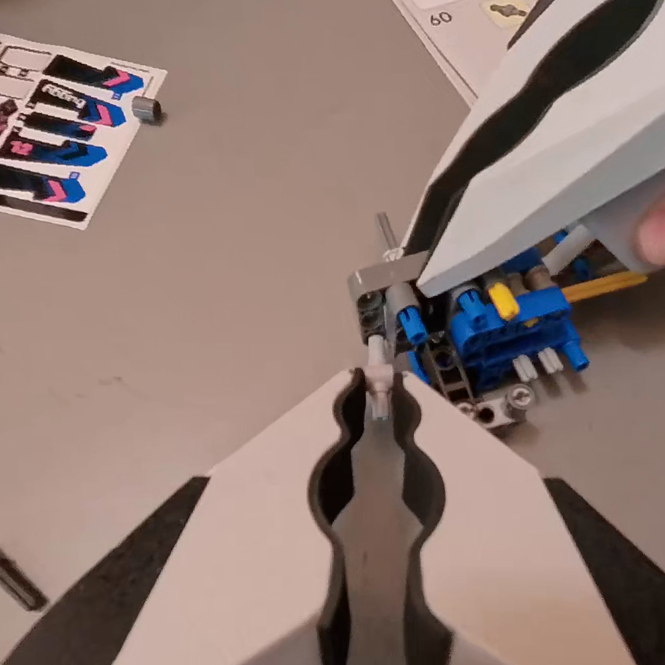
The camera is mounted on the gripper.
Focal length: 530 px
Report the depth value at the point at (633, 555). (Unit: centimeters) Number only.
7.2
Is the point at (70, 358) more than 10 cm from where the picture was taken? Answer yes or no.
yes
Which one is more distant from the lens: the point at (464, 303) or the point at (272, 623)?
point at (464, 303)
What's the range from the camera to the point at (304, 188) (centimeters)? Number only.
20.8
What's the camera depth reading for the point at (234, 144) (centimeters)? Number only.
22.0
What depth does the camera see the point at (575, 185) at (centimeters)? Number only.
11.8
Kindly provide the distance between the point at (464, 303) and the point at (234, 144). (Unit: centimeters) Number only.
12.4
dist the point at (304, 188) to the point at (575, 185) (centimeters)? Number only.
11.1
